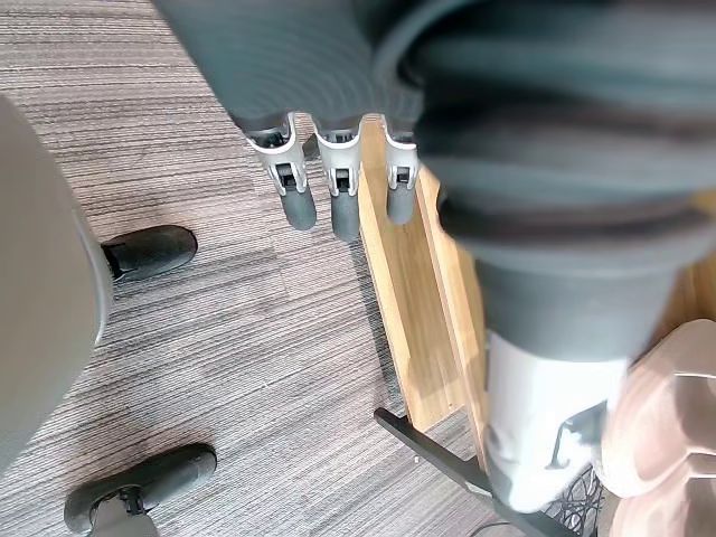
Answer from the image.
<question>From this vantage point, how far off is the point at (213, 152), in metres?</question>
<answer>approx. 0.538 metres</answer>
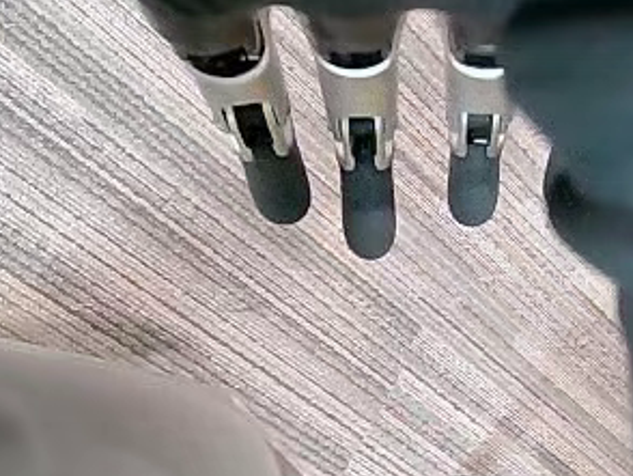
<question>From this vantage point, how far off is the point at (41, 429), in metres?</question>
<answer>approx. 0.121 metres</answer>
